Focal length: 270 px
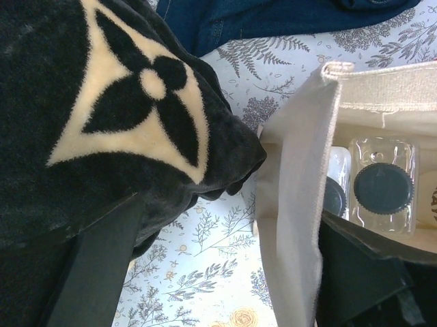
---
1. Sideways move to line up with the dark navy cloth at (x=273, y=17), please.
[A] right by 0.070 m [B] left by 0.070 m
A
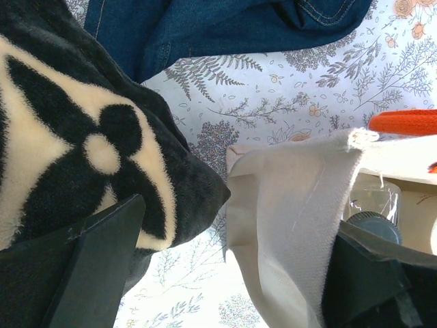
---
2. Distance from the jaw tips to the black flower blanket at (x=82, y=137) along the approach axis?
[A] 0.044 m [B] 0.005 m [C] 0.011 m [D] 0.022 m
D
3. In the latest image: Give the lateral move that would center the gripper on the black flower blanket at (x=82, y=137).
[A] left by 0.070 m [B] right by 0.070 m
A
